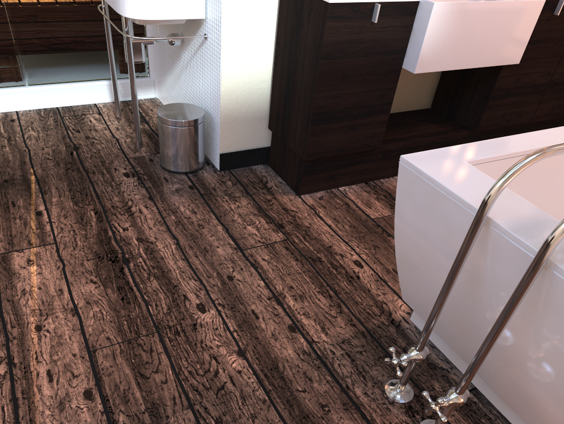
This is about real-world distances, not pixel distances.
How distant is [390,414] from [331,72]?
1.27 metres

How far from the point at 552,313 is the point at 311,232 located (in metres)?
1.20

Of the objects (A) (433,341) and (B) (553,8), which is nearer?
(A) (433,341)

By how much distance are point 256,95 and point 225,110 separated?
0.53 ft

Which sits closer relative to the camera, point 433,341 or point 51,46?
point 433,341

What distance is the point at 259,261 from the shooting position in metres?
1.95

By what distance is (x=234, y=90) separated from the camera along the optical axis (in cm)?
229

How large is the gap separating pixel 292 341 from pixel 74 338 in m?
0.68

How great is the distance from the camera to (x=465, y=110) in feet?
8.85

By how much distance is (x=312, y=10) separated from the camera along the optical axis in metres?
1.94

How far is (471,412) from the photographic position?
1472mm

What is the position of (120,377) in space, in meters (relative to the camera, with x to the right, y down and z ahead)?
(-0.47, 0.48, 1.46)

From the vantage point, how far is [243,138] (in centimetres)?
246

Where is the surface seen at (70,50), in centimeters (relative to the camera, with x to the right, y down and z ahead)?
(-118, -90, 286)

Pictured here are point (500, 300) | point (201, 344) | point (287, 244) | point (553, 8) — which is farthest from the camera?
point (553, 8)

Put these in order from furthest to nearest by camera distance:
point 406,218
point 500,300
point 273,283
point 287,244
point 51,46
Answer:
point 51,46 > point 287,244 > point 273,283 > point 406,218 > point 500,300

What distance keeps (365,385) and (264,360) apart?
316mm

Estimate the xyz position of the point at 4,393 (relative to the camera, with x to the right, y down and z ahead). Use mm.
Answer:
(-772, 503, 1387)

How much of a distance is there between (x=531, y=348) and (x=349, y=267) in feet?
2.94

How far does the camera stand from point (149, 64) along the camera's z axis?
3.11 meters

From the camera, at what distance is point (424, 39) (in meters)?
2.03

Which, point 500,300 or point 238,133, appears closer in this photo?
point 500,300

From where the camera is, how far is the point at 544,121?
115 inches
